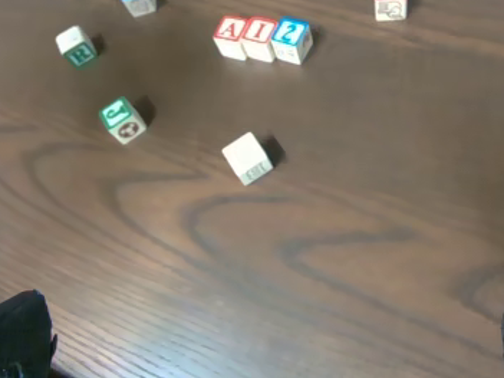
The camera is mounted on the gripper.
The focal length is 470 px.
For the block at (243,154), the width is 3.1 cm.
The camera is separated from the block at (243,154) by 40.9 cm.
